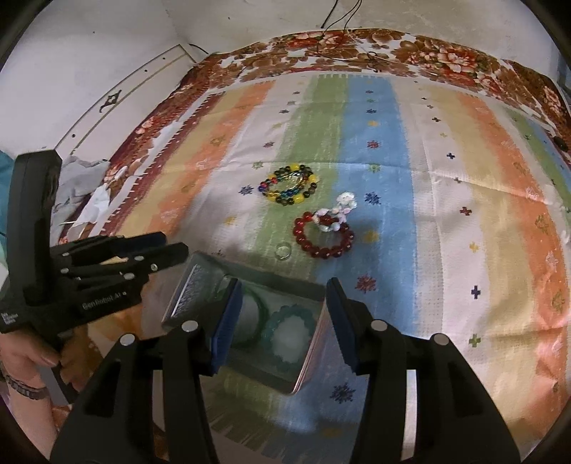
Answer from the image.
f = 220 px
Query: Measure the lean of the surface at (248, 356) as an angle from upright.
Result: 86°
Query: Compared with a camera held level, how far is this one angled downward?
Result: 57°
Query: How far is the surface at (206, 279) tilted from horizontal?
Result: 87°
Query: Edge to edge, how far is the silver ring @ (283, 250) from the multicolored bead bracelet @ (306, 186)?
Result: 61 mm
